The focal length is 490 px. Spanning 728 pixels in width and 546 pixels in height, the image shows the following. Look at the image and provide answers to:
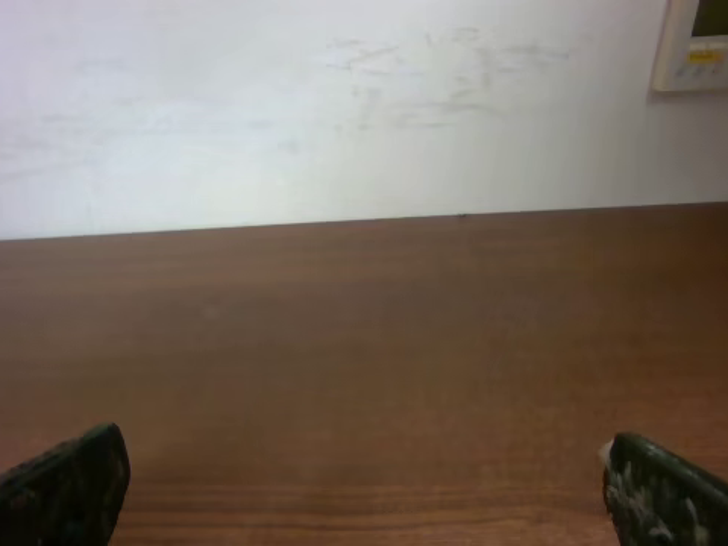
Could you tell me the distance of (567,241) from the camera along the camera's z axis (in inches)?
21.66

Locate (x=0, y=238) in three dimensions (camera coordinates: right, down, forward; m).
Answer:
(-0.471, -0.044, 0.640)

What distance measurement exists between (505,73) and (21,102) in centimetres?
54.8

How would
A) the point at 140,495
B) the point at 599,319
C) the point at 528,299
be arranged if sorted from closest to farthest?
the point at 140,495 → the point at 599,319 → the point at 528,299

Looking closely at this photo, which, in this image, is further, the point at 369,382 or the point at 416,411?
the point at 369,382

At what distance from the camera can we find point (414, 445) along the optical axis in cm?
31.3

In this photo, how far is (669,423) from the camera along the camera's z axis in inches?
12.43

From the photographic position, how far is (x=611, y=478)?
92mm

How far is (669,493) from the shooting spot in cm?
7.5

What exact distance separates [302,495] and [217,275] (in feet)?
0.97

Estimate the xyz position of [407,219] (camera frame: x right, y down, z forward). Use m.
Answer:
(0.056, -0.069, 0.629)

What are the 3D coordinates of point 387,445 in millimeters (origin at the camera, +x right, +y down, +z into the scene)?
(15, 110, 314)

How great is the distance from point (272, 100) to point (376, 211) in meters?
0.18

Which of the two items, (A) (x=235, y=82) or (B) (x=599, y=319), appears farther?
(A) (x=235, y=82)

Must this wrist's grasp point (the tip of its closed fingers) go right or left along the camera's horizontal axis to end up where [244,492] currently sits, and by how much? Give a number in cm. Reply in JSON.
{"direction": "left", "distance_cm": 7.1}

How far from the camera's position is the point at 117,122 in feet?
1.87

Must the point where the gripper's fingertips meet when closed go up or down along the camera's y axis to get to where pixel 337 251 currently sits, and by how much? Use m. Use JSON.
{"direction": "up", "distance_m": 0.060}

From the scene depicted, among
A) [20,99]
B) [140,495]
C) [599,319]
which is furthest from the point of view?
[20,99]

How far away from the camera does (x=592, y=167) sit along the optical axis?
603 millimetres

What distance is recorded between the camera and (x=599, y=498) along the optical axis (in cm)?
27.2

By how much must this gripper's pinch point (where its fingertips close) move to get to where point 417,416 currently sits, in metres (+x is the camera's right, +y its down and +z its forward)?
(0.036, 0.063, 0.240)

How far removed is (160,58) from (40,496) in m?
0.57

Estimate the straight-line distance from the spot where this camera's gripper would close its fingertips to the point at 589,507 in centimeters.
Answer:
23.2

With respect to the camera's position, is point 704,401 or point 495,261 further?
point 495,261

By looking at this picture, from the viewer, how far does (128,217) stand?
628 millimetres

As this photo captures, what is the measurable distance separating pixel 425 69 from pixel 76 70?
15.17 inches

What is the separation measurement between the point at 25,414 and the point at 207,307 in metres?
0.17
